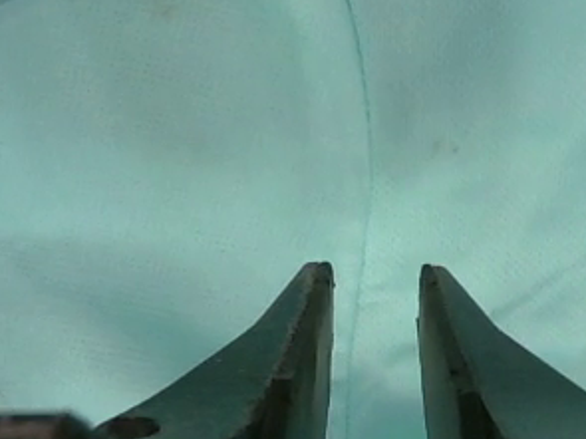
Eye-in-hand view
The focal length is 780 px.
3D dist the surface at <136, 259> to the surface at <138, 80> = 4.4 centimeters.
larger camera distance the surface at <136, 259> or the surface at <479, 380> = The surface at <136, 259>.
distance from the surface at <406, 110> to the surface at <479, 380> = 9.2 centimeters.
camera-to-surface at <406, 110> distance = 17.0 centimeters.
real distance the surface at <465, 241> to the surface at <479, 12> = 5.4 centimeters.
the surface at <479, 12> depth (from camera) = 15.9 centimeters.
lens-to-surface at <147, 70> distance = 17.2 centimeters.
